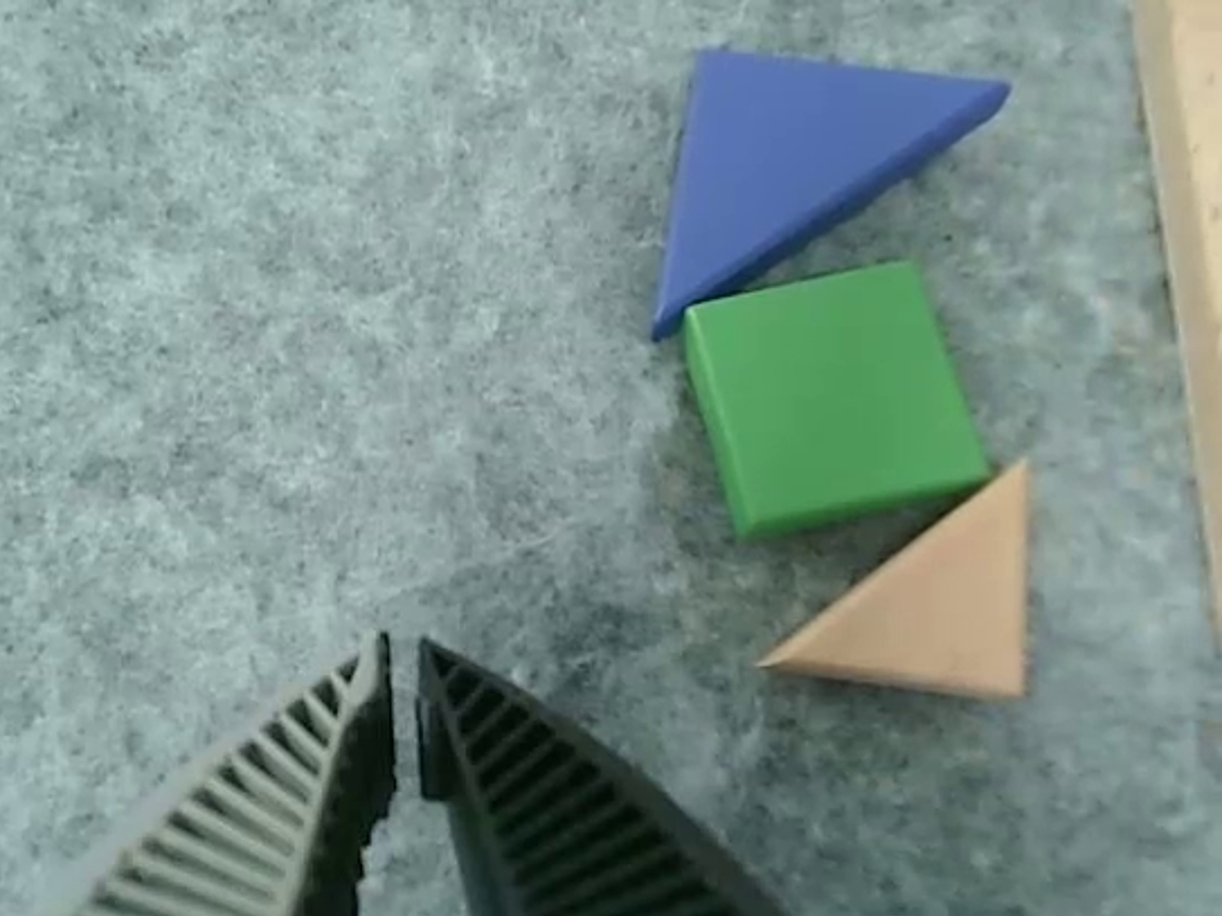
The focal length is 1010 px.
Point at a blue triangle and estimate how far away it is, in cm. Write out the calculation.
Position in the image: (797, 160)
Edges: (726, 50), (837, 222)
Span in pixels = sqrt((837 - 726)^2 + (222 - 50)^2) = 205 px
Real span ≈ 3.3 cm
Distance = focal length * real span / span in pixels = 1010 * 3.3 / 205 = 16.3 cm
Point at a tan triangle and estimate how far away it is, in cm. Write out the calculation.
Position in the image: (930, 620)
Edges: (889, 561), (995, 698)
Span in pixels = sqrt((995 - 889)^2 + (698 - 561)^2) = 173 px
Real span ≈ 2.3 cm
Distance = focal length * real span / span in pixels = 1010 * 2.3 / 173 = 13.4 cm
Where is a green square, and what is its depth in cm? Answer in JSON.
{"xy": [831, 394], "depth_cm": 14.6}
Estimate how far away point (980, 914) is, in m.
0.139
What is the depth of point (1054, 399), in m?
0.155
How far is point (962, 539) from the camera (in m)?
0.142
